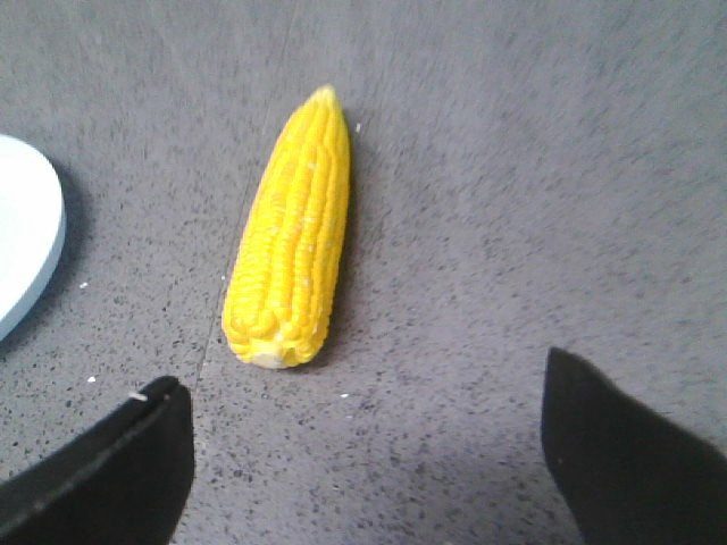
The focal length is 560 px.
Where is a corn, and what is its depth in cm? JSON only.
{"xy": [278, 303], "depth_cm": 23.7}
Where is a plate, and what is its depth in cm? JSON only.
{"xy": [31, 198], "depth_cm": 34.1}
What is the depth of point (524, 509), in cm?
22.9
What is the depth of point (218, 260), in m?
0.313
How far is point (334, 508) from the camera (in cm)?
23.7
